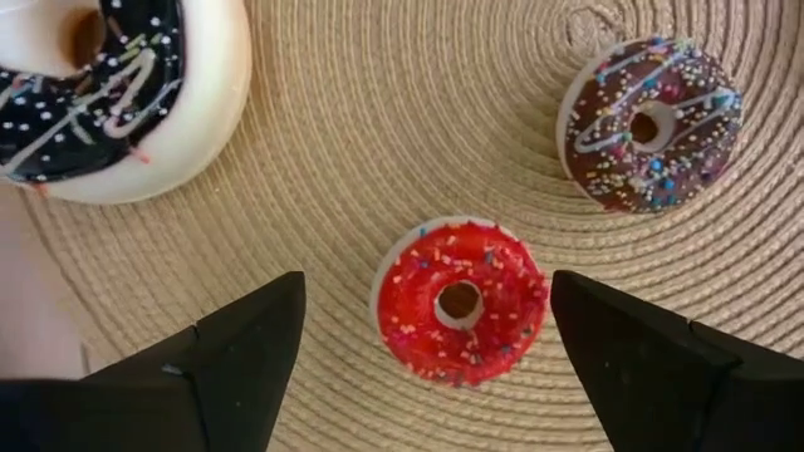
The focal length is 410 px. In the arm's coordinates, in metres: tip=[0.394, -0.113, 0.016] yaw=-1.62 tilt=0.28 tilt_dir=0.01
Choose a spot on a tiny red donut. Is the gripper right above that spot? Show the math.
Tiny red donut: at (461, 301)
Where the gripper would land: (438, 289)
Error right in the picture ≈ 0.007 m
Error up in the picture ≈ -0.007 m
Picture right, in the arm's axes = (cos(yaw), sin(yaw)) = (cos(-1.62), sin(-1.62)) = (-0.049, -0.999)
Picture up, in the arm's axes = (-sin(yaw), cos(yaw)) = (0.999, -0.049)
Move = error right · picture right + error up · picture up = 0.007 · (-0.049, -0.999) + (-0.007) · (0.999, -0.049) = (-0.007, -0.007) m
Goal = tip + move = (0.394, -0.113) + (-0.007, -0.007) = (0.387, -0.120) m
Distance to move = √((-0.007)² + (-0.007)²) = 0.010 m
Lined up (within 0.02 m)? 0.010 < 0.02, so yes
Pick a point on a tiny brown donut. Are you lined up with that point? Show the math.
Tiny brown donut: at (650, 123)
Where the gripper would land: (438, 289)
Error right in the picture ≈ 0.062 m
Error up in the picture ≈ 0.048 m
Picture right, in the arm's axes = (cos(yaw), sin(yaw)) = (cos(-1.62), sin(-1.62)) = (-0.049, -0.999)
Picture up, in the arm's axes = (-sin(yaw), cos(yaw)) = (0.999, -0.049)
Move = error right · picture right + error up · picture up = 0.062 · (-0.049, -0.999) + 0.048 · (0.999, -0.049) = (0.045, -0.064) m
Goal = tip + move = (0.394, -0.113) + (0.045, -0.064) = (0.439, -0.177) m
Distance to move = √(0.045² + (-0.064)²) = 0.078 m
Lined up (within 0.02 m)? 0.078 ≥ 0.02, so no
